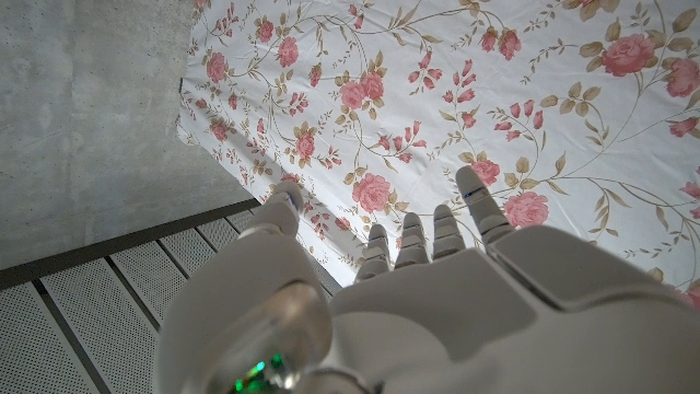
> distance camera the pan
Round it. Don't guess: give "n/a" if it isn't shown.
n/a
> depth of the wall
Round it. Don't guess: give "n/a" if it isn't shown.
0.79 meters
